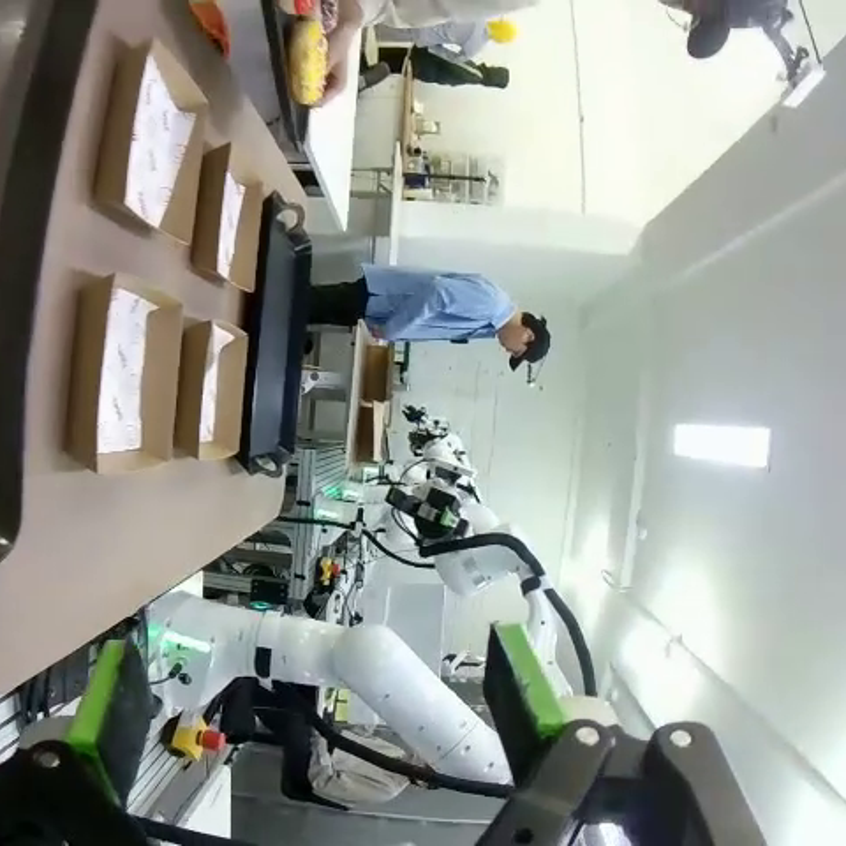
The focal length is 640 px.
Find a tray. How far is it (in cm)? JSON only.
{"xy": [279, 272], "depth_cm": 92.3}
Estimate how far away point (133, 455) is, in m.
0.534
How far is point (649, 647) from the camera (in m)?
3.357
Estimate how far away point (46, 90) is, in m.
0.330
